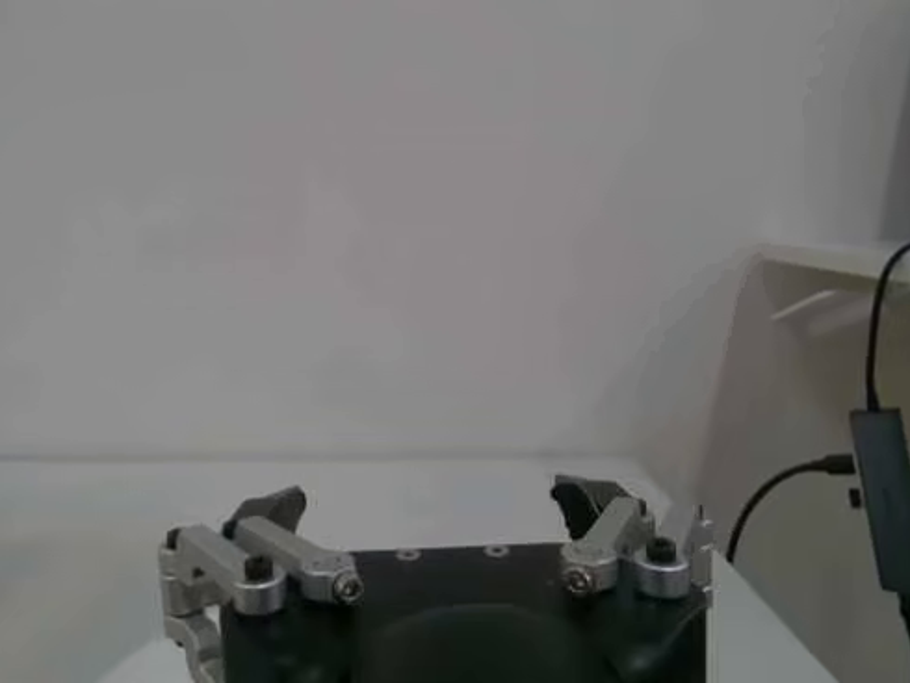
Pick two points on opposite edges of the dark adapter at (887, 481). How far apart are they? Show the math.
Actual size ≈ 12.2 cm
Edges: (874, 410), (908, 595)
Size in pixels = √((908 - 874)² + (595 - 410)²) = 188 px
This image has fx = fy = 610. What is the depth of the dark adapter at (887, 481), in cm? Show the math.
Distance from the camera = focal length · actual size / size in pixels = 610 · 12.2 / 188 = 39.6 cm
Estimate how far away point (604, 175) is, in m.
0.561
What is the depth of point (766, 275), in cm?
57.6
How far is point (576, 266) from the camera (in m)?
0.584
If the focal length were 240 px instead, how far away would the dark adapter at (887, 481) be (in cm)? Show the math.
Distance from the camera = focal length · actual size / size in pixels = 240 · 12.2 / 188 = 15.6 cm
